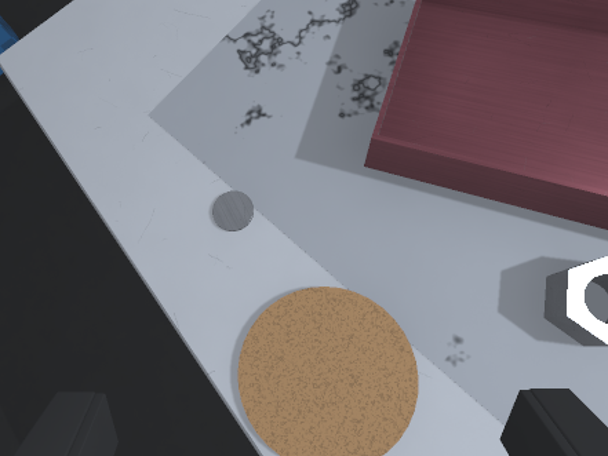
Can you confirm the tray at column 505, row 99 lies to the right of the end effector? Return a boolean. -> true
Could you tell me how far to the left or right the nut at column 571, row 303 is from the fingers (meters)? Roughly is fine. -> 0.14 to the right
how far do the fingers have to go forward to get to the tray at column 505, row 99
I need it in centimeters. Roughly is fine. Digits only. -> 19
